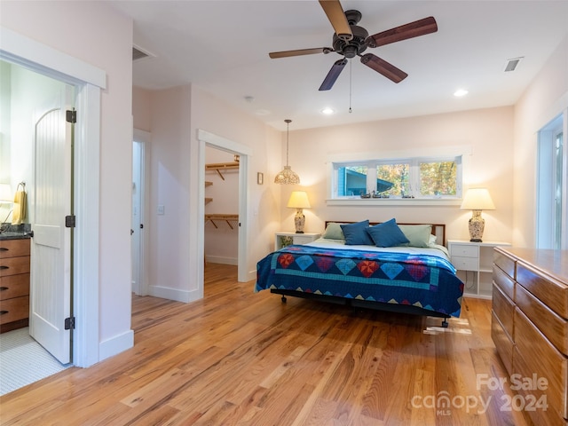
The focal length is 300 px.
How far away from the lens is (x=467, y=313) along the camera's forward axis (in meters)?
3.37

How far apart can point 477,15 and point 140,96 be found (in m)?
3.63

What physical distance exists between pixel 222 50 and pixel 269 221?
3015 mm

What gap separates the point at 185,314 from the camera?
10.6 ft

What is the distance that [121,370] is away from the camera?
6.85ft

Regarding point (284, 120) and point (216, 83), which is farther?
point (284, 120)

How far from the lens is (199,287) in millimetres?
3777

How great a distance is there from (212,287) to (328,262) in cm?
204

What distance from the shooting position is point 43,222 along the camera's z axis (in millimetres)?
2348

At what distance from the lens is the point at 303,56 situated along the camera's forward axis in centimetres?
286

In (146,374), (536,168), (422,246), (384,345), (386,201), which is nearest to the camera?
(146,374)

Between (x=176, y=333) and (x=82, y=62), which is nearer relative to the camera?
(x=82, y=62)

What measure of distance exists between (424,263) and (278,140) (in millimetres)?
3591

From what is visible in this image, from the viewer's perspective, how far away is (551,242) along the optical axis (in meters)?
3.05

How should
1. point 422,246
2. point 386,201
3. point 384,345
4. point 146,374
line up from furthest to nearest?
point 386,201
point 422,246
point 384,345
point 146,374

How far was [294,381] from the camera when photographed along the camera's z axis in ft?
6.49

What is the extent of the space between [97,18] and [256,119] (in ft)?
9.36

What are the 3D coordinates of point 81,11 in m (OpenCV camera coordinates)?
(-1.40, -1.39, 2.06)

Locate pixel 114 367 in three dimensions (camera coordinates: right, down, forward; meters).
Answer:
(-1.20, 1.10, 2.12)

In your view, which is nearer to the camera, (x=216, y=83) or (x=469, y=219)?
(x=216, y=83)

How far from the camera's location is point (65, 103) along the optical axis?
2.15 metres

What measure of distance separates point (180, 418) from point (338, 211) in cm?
403

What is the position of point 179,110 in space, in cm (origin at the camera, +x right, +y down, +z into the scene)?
(-129, -127, 370)
